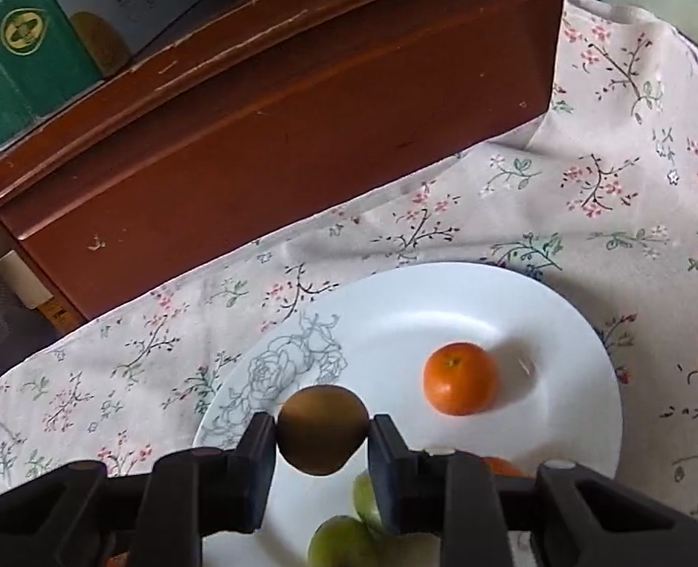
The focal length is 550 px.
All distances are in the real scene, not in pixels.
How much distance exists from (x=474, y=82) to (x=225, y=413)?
0.254m

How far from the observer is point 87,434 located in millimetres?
346

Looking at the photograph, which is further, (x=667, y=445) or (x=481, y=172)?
(x=481, y=172)

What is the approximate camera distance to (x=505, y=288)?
0.271 m

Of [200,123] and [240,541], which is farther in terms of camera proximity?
[200,123]

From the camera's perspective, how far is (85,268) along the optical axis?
0.398 meters

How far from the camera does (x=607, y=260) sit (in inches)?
10.36

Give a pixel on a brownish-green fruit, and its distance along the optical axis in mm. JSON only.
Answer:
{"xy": [322, 428], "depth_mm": 139}

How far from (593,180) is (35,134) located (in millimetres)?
354

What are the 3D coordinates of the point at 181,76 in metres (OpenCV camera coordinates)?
(-0.097, -0.122, 0.299)

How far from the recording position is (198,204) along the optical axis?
1.229 ft

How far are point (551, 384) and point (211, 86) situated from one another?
255mm

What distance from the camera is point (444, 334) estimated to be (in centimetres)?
27.8

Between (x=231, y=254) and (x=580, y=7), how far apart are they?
0.287 meters

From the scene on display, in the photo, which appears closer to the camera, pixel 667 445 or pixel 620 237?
pixel 667 445

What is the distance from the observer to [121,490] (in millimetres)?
86

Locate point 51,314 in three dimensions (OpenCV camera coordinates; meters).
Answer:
(-0.351, 0.036, 0.588)

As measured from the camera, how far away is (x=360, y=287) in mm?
316
